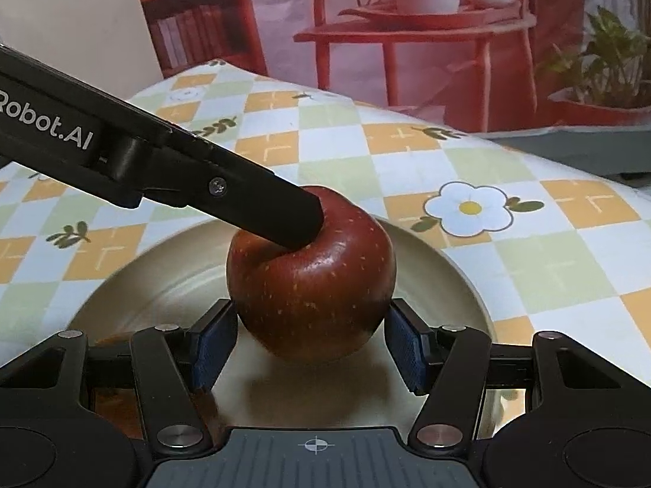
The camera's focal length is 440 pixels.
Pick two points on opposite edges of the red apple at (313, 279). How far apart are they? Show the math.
Physical size ≈ 5.4 cm
Edge pixels: (244, 326), (385, 232)
Size in pixels = √((385 − 244)² + (326 − 232)²) = 169 px
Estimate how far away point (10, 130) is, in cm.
6.9
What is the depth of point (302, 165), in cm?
33.0
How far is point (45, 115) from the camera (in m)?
0.071
